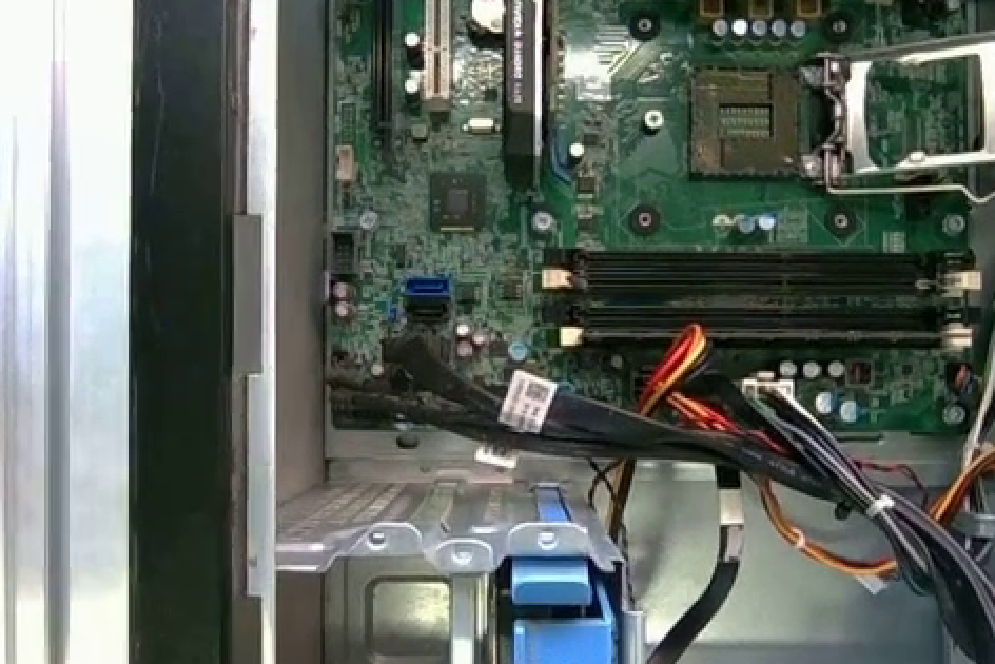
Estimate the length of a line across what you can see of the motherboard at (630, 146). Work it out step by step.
Actual span ≈ 23.9 cm
Edges: (334, 146), (968, 146)
Apparent span = 968 - 334 = 634 px
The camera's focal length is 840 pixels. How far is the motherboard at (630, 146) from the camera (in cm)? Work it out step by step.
Distance = focal length * actual span / apparent span = 840 * 23.9 / 634 = 31.7 cm
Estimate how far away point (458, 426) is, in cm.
26.2
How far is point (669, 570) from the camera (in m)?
0.334
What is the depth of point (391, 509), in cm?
24.2
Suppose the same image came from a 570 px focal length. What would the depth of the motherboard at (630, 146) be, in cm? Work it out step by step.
Distance = focal length * actual span / apparent span = 570 * 23.9 / 634 = 21.5 cm
